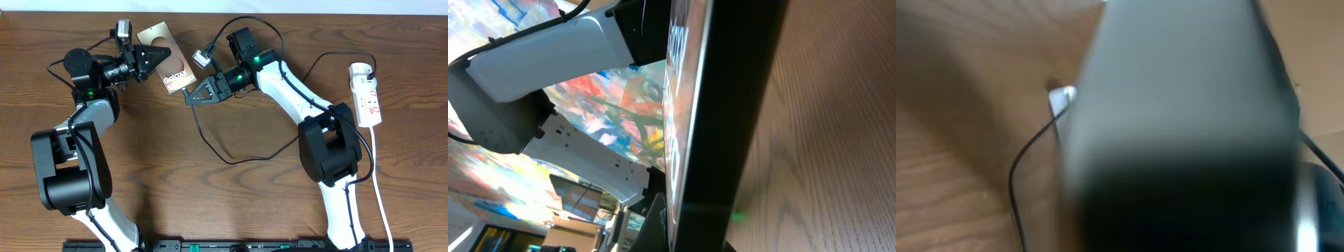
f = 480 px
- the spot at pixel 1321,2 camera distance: 0.956 meters.
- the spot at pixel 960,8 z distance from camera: 0.524 meters.
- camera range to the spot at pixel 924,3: 0.468 meters.
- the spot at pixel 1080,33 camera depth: 0.901 meters.
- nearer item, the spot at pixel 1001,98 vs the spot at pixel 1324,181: The spot at pixel 1324,181.
